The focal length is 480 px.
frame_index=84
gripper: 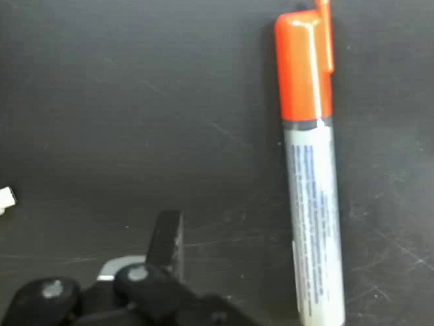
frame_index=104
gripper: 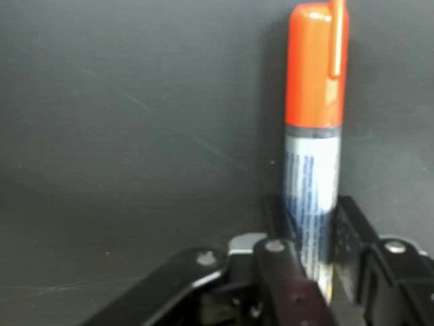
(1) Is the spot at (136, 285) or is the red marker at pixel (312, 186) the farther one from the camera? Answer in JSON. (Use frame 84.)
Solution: {"answer": "red marker at pixel (312, 186)"}
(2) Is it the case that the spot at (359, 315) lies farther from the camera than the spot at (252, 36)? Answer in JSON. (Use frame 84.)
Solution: {"answer": true}
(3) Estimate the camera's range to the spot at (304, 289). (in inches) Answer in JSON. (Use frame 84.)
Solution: {"answer_in": 7.4}
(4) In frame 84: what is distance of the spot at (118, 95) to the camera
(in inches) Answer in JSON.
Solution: {"answer_in": 7.5}
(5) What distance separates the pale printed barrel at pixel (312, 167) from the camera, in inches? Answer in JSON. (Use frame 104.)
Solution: {"answer_in": 6.0}
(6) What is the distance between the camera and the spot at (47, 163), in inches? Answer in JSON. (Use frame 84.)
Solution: {"answer_in": 7.9}
